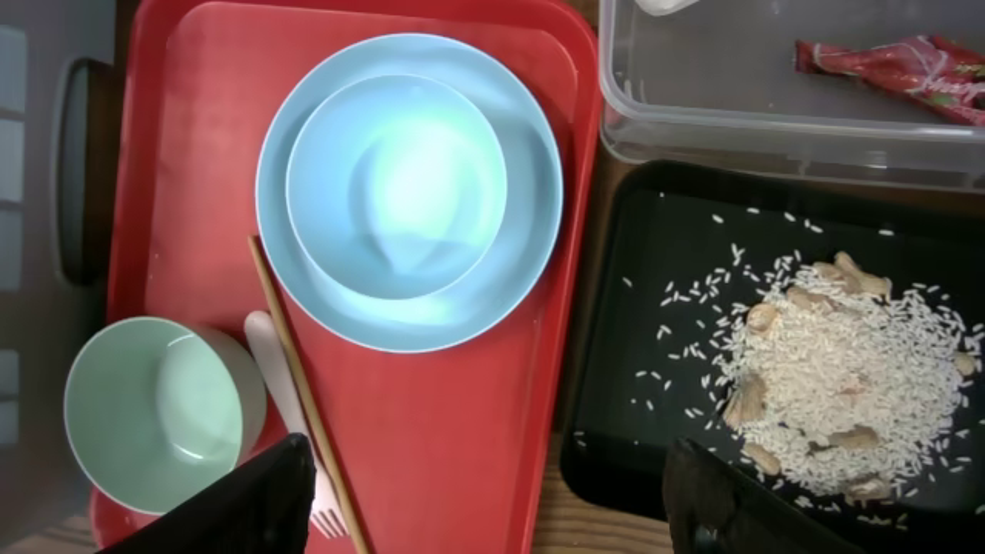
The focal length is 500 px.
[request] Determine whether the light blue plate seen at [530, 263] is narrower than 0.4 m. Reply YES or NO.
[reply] YES
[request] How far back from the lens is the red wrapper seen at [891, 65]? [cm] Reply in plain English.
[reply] Relative to the camera, the red wrapper seen at [891, 65] sits at a depth of 25.9 cm.
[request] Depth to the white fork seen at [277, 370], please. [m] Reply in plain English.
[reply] The white fork seen at [277, 370] has a depth from the camera of 0.323 m.
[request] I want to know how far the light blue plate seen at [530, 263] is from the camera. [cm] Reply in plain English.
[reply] In this image, the depth of the light blue plate seen at [530, 263] is roughly 28.8 cm.
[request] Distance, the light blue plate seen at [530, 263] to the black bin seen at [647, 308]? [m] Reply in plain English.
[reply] The direct distance between the light blue plate seen at [530, 263] and the black bin seen at [647, 308] works out to 0.075 m.
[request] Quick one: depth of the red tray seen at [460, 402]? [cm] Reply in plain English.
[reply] From the lens, the red tray seen at [460, 402] is about 31.4 cm away.
